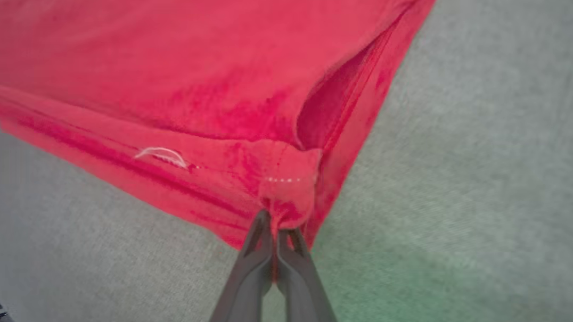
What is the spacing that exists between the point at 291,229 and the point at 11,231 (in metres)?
0.202

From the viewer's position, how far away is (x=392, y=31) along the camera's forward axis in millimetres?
143

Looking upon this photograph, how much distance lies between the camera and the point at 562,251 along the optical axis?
0.335 ft

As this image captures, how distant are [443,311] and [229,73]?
0.157 meters

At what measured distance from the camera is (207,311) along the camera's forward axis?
0.390 feet

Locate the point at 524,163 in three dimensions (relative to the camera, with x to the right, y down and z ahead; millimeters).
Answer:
(102, 1, 116)

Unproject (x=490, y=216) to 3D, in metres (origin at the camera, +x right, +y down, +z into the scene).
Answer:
(0.085, 0.023, 0.110)

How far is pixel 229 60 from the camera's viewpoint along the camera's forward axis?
0.160 m

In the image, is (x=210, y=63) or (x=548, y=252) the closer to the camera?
(x=548, y=252)

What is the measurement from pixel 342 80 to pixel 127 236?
0.142m

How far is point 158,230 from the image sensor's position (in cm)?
13.5

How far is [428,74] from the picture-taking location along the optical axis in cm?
13.6

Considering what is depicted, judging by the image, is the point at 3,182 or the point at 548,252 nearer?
the point at 548,252

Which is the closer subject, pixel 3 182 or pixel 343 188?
pixel 343 188

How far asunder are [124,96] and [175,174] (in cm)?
6.9

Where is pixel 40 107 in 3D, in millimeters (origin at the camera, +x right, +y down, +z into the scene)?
(-171, -38, 175)

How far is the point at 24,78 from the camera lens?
7.49 inches

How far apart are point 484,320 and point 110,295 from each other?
7.05 inches

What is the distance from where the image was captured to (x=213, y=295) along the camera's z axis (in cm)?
12.0

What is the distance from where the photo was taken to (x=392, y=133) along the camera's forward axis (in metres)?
0.129

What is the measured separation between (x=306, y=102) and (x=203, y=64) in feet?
0.234
